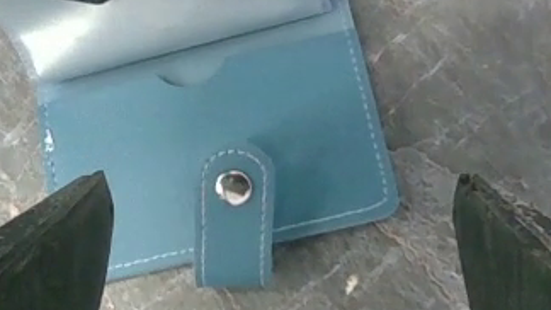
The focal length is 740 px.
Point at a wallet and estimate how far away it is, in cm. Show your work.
Pixel: (204, 91)
Edge pixels: (44, 140), (349, 5)
Apparent size = sqrt((349 - 44)**2 + (140 - 5)**2) = 334 px
Actual size ~ 10.4 cm
Depth = focal length * actual size / apparent size = 740 * 10.4 / 334 = 23.0 cm
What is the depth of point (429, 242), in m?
0.213
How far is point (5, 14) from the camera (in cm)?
20.8
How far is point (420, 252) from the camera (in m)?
0.213
